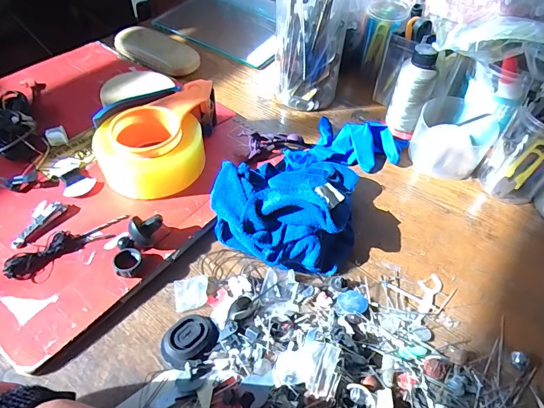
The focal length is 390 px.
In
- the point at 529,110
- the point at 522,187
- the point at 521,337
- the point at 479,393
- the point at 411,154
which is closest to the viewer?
the point at 479,393

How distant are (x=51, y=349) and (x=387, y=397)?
0.937 feet

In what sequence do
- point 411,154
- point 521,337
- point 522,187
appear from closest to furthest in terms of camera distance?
point 521,337 < point 522,187 < point 411,154

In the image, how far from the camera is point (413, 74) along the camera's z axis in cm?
50.0

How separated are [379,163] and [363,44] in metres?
0.221

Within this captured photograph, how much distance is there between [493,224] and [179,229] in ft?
1.226

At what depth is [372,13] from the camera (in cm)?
57.6

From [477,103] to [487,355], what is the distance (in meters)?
0.334

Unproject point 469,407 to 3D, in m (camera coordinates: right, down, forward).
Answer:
(0.169, 0.174, 0.325)

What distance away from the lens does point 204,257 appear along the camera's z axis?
0.415 metres

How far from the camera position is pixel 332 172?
0.464 meters

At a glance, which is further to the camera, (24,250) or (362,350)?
(24,250)

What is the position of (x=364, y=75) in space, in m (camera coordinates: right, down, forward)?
(0.155, -0.216, 0.646)

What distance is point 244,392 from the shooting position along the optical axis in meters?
0.317

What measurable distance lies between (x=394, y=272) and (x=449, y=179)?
178 millimetres

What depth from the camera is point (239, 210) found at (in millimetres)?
401

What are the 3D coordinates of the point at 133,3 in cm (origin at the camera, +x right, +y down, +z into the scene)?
(-58.0, -84.0, 163.5)

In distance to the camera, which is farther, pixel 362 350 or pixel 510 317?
pixel 510 317

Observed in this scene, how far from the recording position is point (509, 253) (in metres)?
0.436

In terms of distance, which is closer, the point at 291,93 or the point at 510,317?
the point at 510,317

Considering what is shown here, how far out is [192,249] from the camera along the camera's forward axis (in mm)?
416

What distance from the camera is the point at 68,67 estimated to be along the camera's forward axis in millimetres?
604

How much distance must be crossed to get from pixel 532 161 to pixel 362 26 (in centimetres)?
32.4
